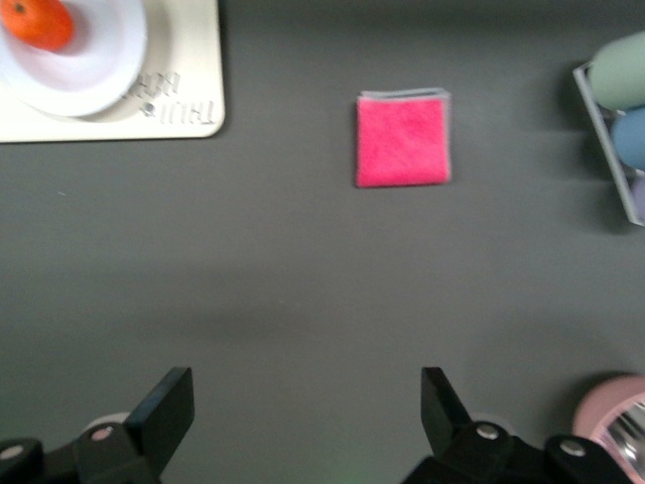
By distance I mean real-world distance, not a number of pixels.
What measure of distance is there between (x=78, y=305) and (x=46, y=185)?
0.184 m

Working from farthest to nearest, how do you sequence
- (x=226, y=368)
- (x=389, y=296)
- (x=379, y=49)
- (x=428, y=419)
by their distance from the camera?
(x=226, y=368) → (x=389, y=296) → (x=379, y=49) → (x=428, y=419)

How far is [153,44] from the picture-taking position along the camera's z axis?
1.702 ft

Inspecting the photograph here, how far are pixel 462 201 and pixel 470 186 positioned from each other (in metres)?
0.023

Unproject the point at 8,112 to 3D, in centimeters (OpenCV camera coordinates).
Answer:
(-44.8, -18.5, 54.6)

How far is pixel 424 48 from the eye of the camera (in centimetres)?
50.0

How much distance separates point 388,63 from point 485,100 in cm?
13.6

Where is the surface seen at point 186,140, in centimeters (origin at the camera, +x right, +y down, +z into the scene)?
(-19.3, -14.3, 54.1)

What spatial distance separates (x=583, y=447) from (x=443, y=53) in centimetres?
50.9

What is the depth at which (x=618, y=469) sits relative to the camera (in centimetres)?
9.0

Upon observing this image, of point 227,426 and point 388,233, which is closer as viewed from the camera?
point 388,233

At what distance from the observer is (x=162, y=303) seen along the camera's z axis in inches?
23.18

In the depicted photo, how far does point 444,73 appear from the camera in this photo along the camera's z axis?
0.504 meters

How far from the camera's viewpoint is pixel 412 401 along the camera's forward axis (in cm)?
59.6

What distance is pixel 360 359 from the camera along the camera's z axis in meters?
0.588

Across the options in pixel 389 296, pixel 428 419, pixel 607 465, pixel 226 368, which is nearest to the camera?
pixel 607 465

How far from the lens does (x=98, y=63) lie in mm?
528

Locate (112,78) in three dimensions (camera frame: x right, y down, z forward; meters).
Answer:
(-0.292, -0.227, 0.530)

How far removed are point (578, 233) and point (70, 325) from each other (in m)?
0.764

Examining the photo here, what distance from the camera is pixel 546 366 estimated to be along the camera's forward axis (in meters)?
0.571

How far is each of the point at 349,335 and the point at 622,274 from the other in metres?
0.393

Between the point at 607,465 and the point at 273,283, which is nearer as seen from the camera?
the point at 607,465

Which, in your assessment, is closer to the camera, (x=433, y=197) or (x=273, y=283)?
(x=433, y=197)
